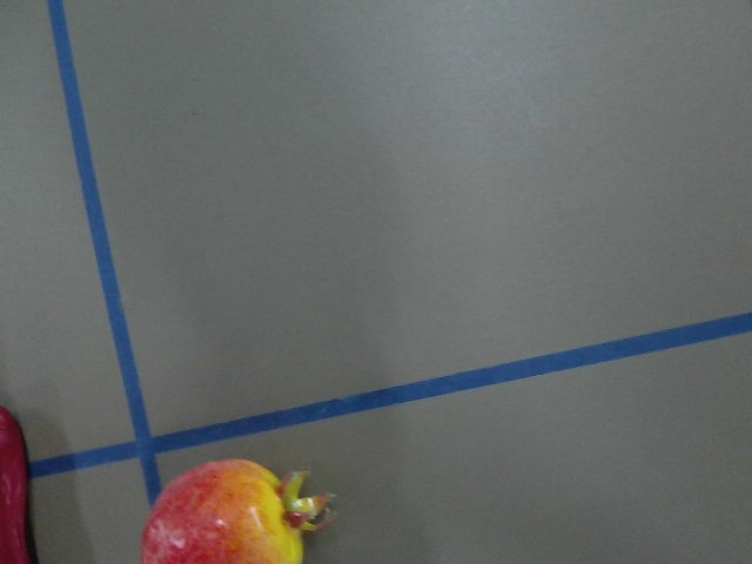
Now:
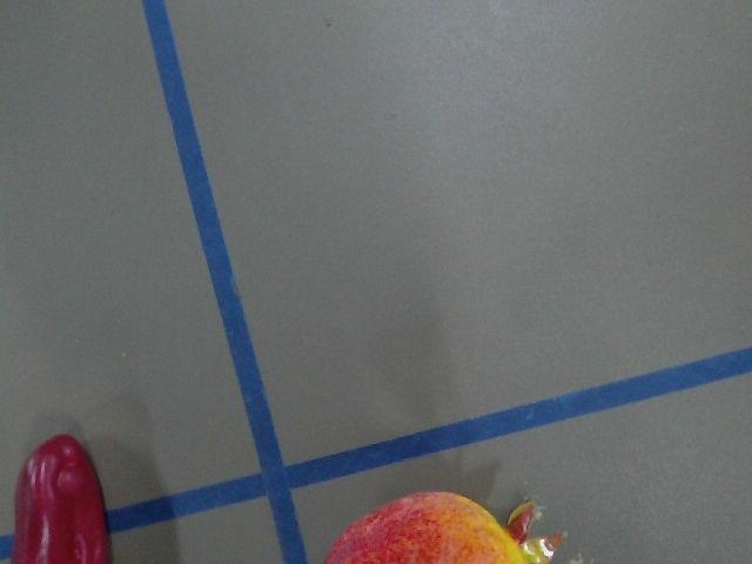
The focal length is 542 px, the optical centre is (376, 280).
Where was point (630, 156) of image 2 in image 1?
[407, 222]
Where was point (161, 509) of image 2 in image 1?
[66, 462]
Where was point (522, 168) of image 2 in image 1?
[329, 228]
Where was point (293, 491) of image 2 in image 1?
[156, 455]
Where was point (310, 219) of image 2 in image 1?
[176, 259]
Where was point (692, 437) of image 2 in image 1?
[438, 431]
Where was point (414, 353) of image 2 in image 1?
[245, 360]
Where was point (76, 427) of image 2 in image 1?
[10, 401]
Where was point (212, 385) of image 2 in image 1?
[103, 377]
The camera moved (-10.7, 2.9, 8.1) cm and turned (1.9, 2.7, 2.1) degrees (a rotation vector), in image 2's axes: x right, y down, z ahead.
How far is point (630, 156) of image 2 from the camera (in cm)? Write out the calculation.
Match in image 1: (407, 222)
Lens distortion: small
Corrected for the turn = (407, 222) rotated by (-1.9, -2.7, -2.1) degrees = (380, 240)
Parallax in x = 380 - 630 = -250 px
Pixels from centre = 380 - 376 = 4 px
Depth = (focal length · move right - pixels from centre · move ahead) / parallax = (542 · (-10.7) - 4 · 8.1) / (-250) = (-5799.4 - 32.4) / (-250) = -5831.8 / (-250) = 23.3 cm
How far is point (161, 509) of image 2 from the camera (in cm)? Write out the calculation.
Match in image 1: (66, 462)
Lens distortion: small
Corrected for the turn = (66, 462) rotated by (-1.9, -2.7, -2.1) degrees = (35, 500)
Parallax in x = 35 - 161 = -126 px
Pixels from centre = 35 - 376 = -341 px
Depth = (focal length · move right - pixels from centre · move ahead) / parallax = (542 · (-10.7) - (-341) · 8.1) / (-126) = (-5799.4 - (-2762.1)) / (-126) = -3037.3 / (-126) = 24.1 cm
